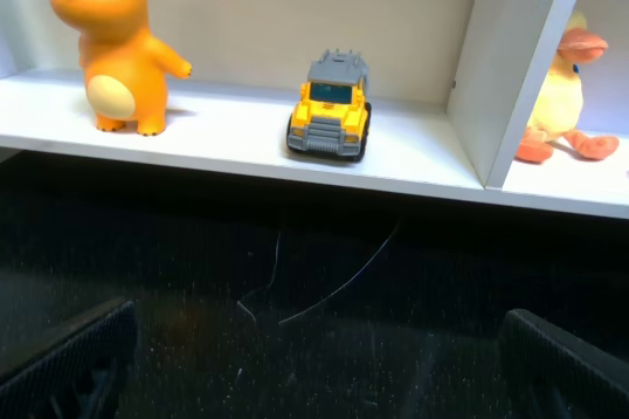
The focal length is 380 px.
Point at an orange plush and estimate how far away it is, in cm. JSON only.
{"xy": [128, 60], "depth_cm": 29.9}
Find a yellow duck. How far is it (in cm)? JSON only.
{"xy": [554, 118], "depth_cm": 32.6}
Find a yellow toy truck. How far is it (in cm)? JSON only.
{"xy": [331, 117], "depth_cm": 27.9}
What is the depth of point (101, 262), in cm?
33.2
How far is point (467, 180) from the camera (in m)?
0.296
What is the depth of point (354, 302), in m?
0.305
